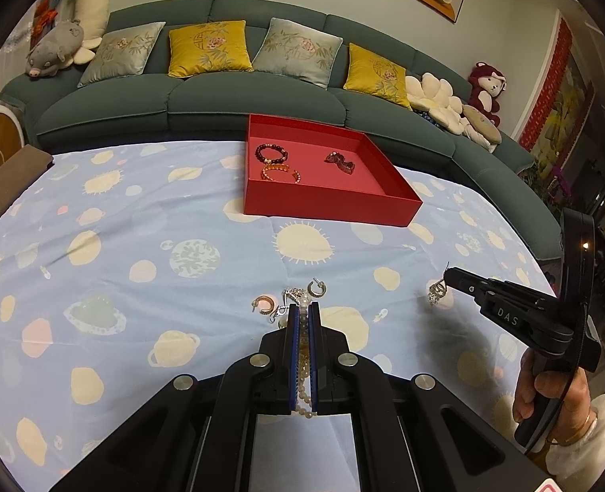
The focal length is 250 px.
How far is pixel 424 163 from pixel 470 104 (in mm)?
1205

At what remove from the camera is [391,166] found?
1.269 feet

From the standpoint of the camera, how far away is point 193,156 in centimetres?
35.2

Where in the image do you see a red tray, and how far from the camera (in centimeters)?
(325, 210), 30.1 centimeters

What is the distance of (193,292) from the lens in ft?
0.663

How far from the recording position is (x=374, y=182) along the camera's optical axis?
0.428 metres

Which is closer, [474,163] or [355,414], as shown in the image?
[355,414]

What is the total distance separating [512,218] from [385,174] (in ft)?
2.806

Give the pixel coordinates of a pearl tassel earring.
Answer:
[303, 342]

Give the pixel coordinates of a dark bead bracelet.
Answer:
(271, 153)

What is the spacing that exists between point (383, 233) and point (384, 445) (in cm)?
30.5

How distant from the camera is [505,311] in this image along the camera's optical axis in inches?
4.88

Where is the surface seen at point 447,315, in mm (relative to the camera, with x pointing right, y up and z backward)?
(172, -82, -249)

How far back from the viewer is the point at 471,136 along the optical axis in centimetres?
139.7

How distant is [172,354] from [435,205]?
48.6 cm

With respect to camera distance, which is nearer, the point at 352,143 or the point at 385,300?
the point at 385,300

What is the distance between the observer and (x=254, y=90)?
0.800 m

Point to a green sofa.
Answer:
(225,103)

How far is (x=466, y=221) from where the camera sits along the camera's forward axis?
0.434m

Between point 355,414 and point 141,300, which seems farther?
point 141,300

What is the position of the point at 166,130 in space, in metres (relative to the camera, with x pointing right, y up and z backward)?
(-0.528, 0.450, -0.776)

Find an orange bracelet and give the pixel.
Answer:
(280,172)
